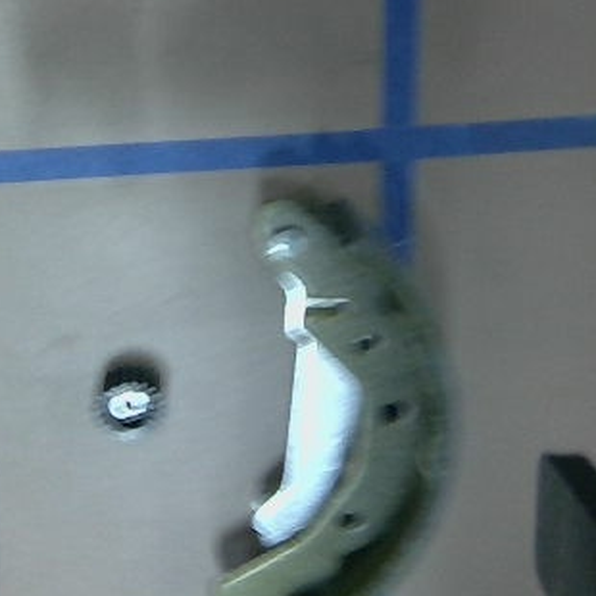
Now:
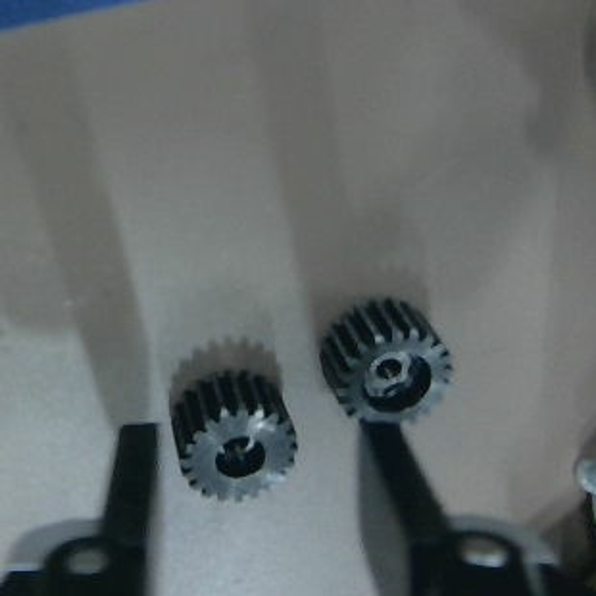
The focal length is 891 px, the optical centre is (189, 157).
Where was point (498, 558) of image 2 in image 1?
on the gripper
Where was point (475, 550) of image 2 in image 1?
on the gripper
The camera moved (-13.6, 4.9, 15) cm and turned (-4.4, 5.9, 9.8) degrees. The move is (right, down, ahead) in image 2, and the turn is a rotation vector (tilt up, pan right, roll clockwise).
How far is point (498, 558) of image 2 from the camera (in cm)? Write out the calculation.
Same point in image 1: it moves with the camera, so can't triangulate
Estimated depth ~ 11.0 cm
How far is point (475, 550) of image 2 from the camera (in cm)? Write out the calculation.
Same point in image 1: it moves with the camera, so can't triangulate
Estimated depth ~ 11.2 cm
